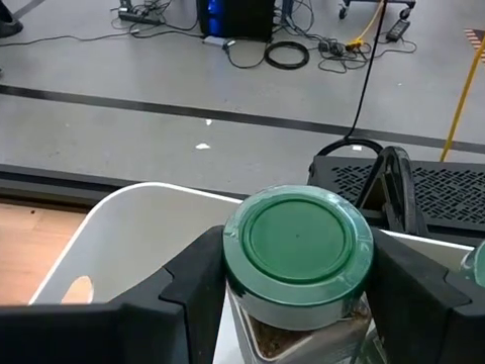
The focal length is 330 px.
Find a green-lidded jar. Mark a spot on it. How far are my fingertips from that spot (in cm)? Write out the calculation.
Where the fingertips would meet: pixel (297, 239), depth: about 10.9 cm
Green-lidded jar: pixel (298, 241), depth: about 9.3 cm
Forward = object depth - fingertip depth = 9.3 - 10.9 = -1.6 cm
Right of the fingertips: about -0.1 cm
Down from the fingertips: about -0.2 cm
Straight-line distance = sqrt(forward^2 + right^2 + down^2) = sqrt((-1.6)^2 + (-0.1)^2 + (-0.2)^2) = 1.6 cm
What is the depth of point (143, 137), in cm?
148.1
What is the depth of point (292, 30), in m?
2.229
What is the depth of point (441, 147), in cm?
159.1
